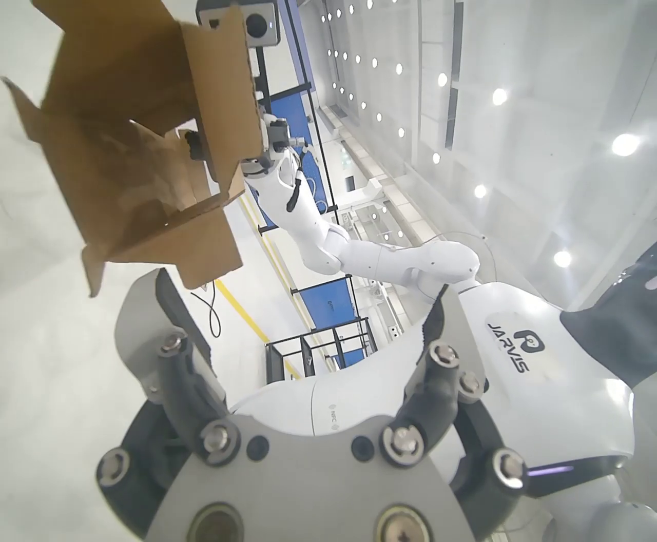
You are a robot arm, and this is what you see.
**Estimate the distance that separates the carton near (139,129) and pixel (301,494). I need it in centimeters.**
21.5 cm

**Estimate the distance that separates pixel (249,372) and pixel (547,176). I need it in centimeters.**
428.9 cm

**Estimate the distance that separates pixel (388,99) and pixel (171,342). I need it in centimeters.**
685.1 cm

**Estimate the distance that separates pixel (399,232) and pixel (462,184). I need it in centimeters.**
181.3 cm

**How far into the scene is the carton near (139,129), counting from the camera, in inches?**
6.3 in

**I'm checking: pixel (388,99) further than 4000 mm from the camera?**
yes

